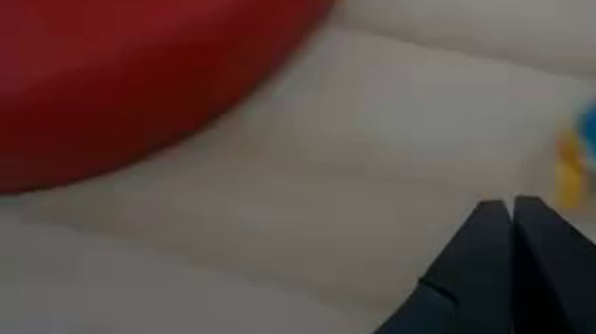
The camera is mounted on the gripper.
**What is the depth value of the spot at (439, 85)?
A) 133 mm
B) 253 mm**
A)

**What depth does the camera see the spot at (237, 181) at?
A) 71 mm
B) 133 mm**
B)

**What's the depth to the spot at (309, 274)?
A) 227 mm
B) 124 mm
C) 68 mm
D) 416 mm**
B)

